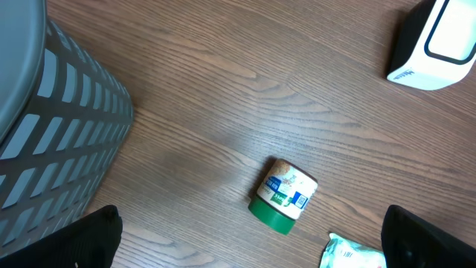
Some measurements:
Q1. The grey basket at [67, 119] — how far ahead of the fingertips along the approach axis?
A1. 3.0 in

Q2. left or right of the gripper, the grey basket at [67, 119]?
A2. left

